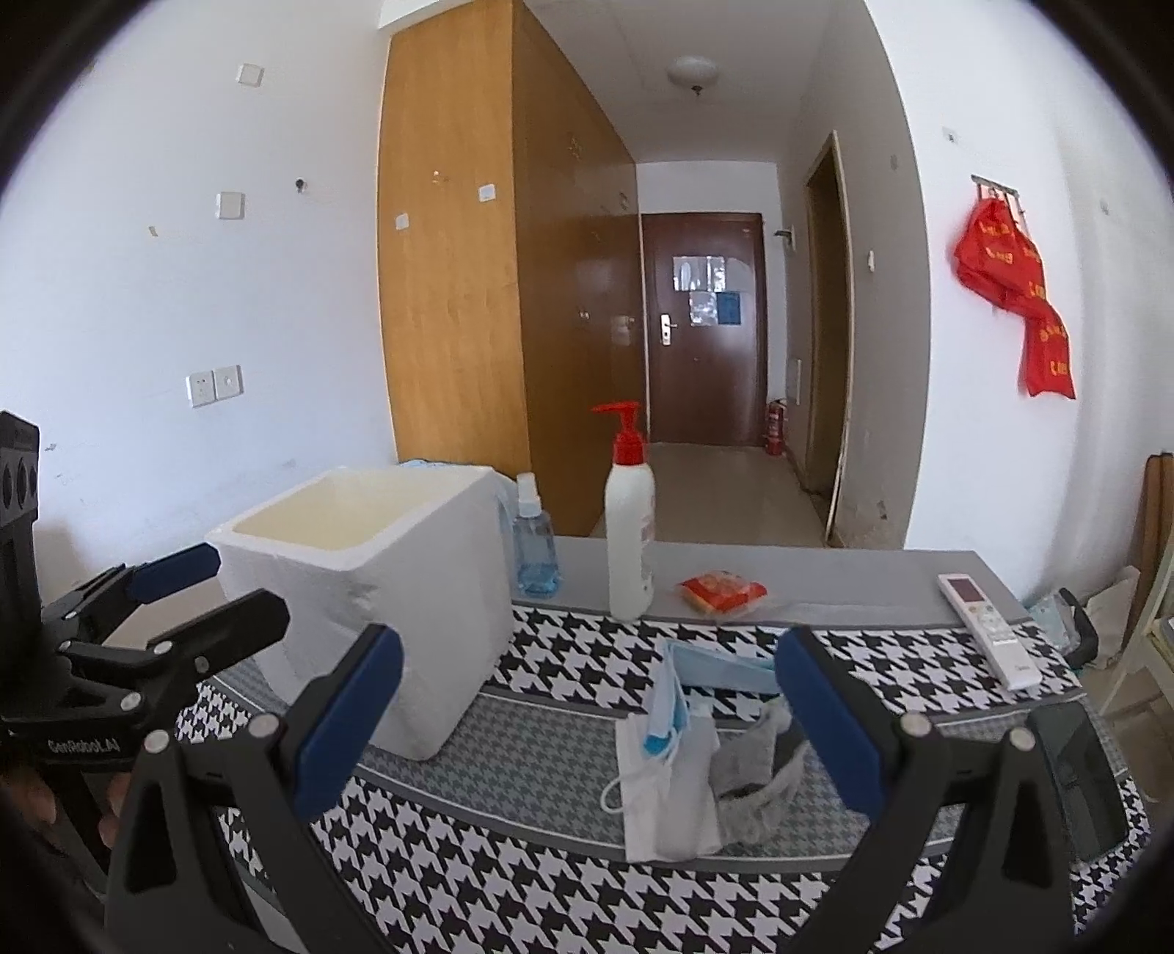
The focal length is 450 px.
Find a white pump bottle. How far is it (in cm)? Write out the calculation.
Pixel: (629, 529)
Opposite edges: (603, 513), (655, 510)
Size in the image = √((655 - 603)² + (513 - 510)²) = 52 px
True size ≈ 4.5 cm
Depth = focal length × true size / size in the image = 450 × 4.5 / 52 = 38.9 cm
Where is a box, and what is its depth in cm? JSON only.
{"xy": [382, 588], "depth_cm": 22.1}
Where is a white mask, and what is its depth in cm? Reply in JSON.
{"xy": [661, 793], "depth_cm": 22.8}
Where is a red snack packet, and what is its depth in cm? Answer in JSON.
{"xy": [723, 591], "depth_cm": 40.9}
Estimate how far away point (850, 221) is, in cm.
143.3
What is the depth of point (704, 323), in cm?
347.6
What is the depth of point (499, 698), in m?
0.33
